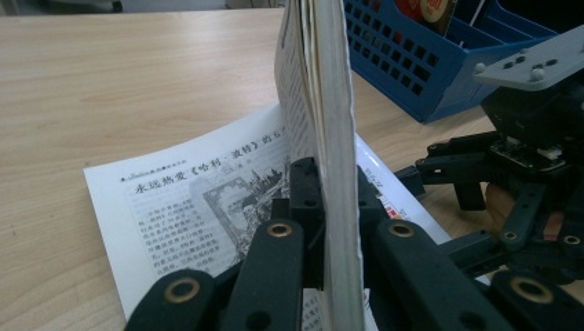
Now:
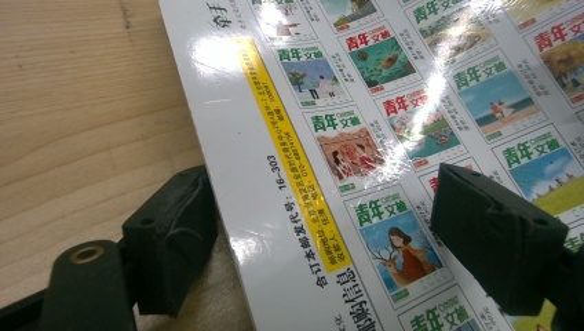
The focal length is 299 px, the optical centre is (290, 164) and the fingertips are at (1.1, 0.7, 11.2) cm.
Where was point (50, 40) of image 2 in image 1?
[36, 210]
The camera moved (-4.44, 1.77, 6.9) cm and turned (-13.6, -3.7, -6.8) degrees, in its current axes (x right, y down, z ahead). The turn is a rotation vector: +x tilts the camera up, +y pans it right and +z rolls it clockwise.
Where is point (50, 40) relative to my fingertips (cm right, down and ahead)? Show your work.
In image 1: (36, 210)
Lens distortion: small
With the camera's turn undone = (36, 210) rotated by (13.6, 3.7, 6.8) degrees = (67, 110)
Parallax in y = 110 - 40 = 70 px
Pixels from centre = 110 - 164 = -54 px
Depth = (focal length * move down - pixels from centre * move ahead) / parallax = (299 * 1.77 - (-54) * 6.9) / 70 = (529.23 - (-372.6)) / 70 = 901.83 / 70 = 12.9 cm
Right of the camera: about -10.5 cm
Down from the camera: about -5.4 cm
From the fingertips = (right, down, depth) - fingertips = (-10.5, -5.4, 12.9) - (1.1, 0.7, 11.2) = (-11.6, -6.1, 1.7) cm
Between the fingers? no
